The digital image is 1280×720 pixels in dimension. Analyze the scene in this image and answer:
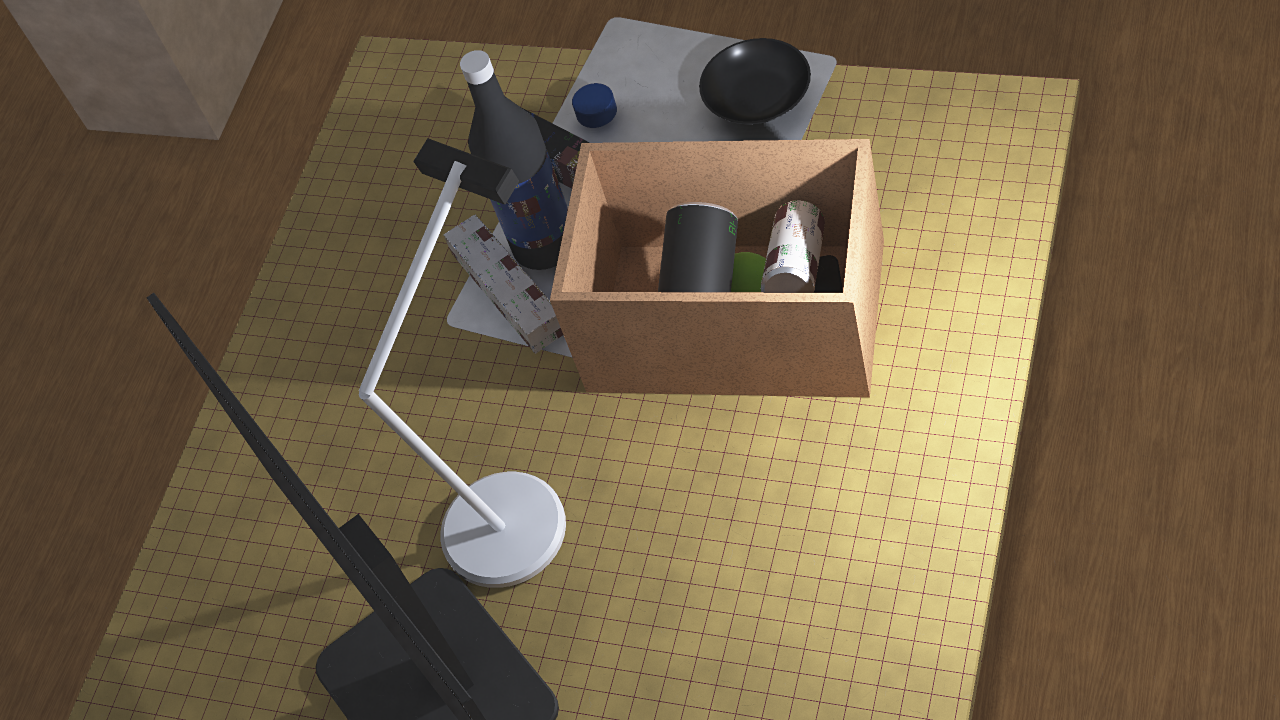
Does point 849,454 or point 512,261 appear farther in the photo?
point 512,261

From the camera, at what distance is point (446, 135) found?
2.269 meters

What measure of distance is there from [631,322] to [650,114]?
40.9 centimetres

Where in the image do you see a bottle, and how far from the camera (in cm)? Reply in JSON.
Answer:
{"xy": [529, 160], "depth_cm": 198.8}

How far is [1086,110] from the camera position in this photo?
324.4 centimetres

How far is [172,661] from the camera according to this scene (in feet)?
6.368

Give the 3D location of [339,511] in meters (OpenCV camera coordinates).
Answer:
(-0.315, 0.159, 2.003)

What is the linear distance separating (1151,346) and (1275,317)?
19.3cm

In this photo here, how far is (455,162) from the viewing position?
5.374 ft

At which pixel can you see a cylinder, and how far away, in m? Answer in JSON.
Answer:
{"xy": [594, 105], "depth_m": 2.216}

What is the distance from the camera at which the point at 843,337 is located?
73.56 inches

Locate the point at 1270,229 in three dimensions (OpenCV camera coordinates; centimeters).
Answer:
(100.2, -20.7, 304.1)

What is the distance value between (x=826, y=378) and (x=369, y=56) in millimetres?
785

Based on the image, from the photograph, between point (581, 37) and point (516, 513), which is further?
point (581, 37)

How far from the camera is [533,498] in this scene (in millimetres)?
1944

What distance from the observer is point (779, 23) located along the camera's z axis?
137.39 inches

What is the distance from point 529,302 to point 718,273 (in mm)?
241

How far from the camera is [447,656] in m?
1.787

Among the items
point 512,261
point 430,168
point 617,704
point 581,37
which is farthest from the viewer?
point 581,37
